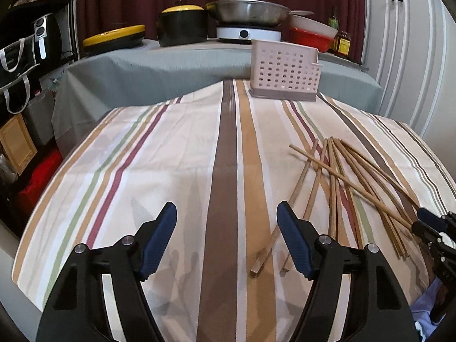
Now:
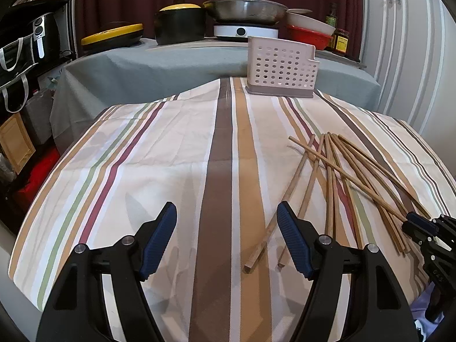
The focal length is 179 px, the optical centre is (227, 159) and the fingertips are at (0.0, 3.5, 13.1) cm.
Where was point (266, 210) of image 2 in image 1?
[271, 216]
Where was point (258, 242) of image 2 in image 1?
[264, 247]
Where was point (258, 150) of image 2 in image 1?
[263, 155]
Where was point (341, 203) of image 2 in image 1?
[343, 208]
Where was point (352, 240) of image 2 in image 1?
[354, 243]
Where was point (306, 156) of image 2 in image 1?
[310, 163]
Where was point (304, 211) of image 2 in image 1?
[308, 216]
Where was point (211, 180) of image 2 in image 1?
[217, 186]
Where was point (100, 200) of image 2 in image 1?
[105, 205]
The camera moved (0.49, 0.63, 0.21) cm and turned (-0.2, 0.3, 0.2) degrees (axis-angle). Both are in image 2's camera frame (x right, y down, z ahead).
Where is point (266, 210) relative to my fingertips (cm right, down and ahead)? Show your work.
Same point in image 1: (271, 216)
Lens distortion: small
With the camera's turn undone = (271, 216) rotated by (0.2, -0.3, -0.2) degrees = (270, 215)
Parallax in y = 215 − 210 = 5 px, too small to triangulate
Depth by eye ≈ 17.5 cm
Right of the camera ≈ 4.0 cm
Down from the camera ≈ 5.2 cm
From the fingertips = (right, down, depth) − fingertips = (4.0, 5.2, 17.5) − (0.0, 3.5, 13.1) = (4.0, 1.7, 4.4) cm
If I closed now, would that point be between the fingertips? no
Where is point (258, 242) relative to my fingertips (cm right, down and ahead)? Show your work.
Same point in image 1: (264, 247)
Lens distortion: too large to triangulate
Depth by eye ≈ 14.8 cm
Right of the camera ≈ 2.9 cm
Down from the camera ≈ 7.5 cm
From the fingertips = (right, down, depth) − fingertips = (2.9, 7.5, 14.8) − (0.0, 3.5, 13.1) = (2.9, 4.0, 1.7) cm
If I closed now, would that point be between the fingertips? no
